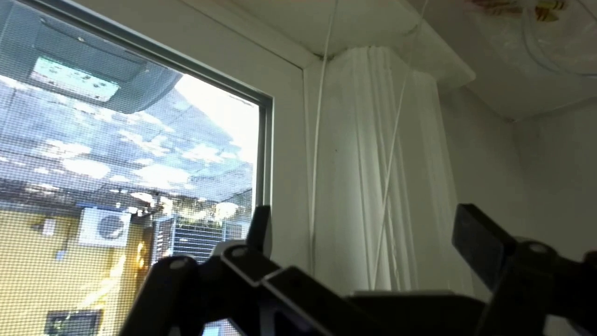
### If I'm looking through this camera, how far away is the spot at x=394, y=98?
11.2 in.

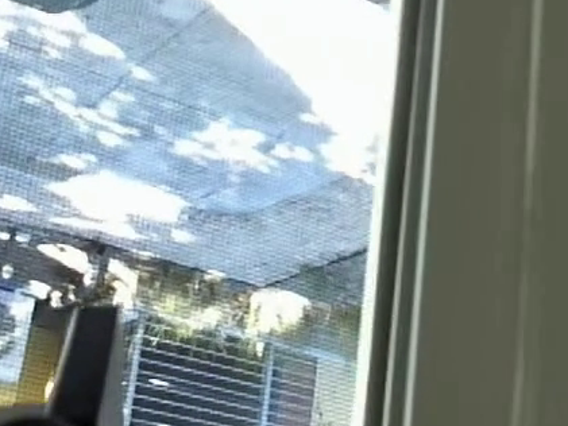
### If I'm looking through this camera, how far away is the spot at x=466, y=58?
11.5 in.

